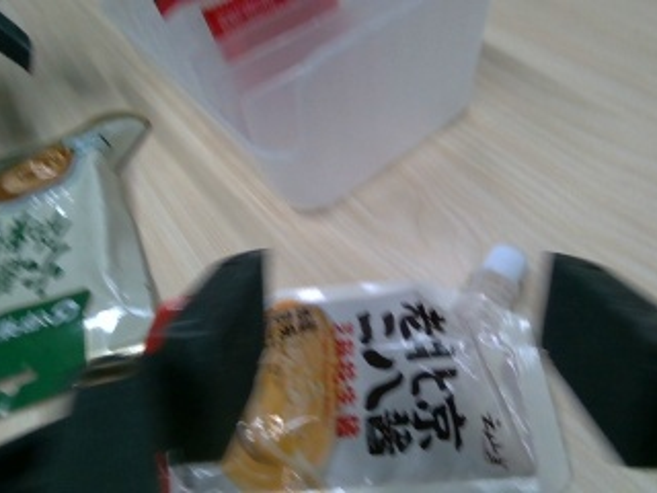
Given the spouted pouch located at [409, 378] and the surface at [606, 212], the farther one from the lens is the surface at [606, 212].
From the lens, the tub located at [337, 93] is about 6.9 in away.
Taking depth into account, the tub located at [337, 93] and the spouted pouch located at [409, 378] are 4.4 in apart.
The camera sees the surface at [99, 354] at a depth of 8.0 in.
